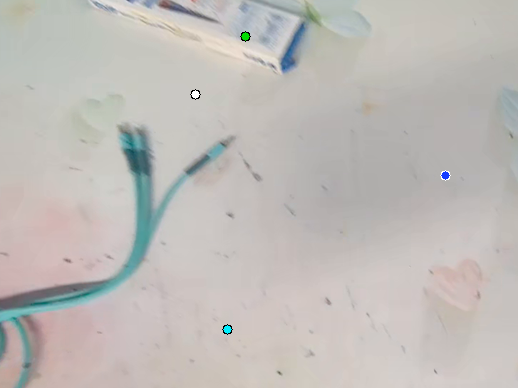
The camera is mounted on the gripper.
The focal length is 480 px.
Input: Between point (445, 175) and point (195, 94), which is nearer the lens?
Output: point (445, 175)
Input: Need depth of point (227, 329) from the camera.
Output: about 331mm
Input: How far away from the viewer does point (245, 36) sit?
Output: about 401mm
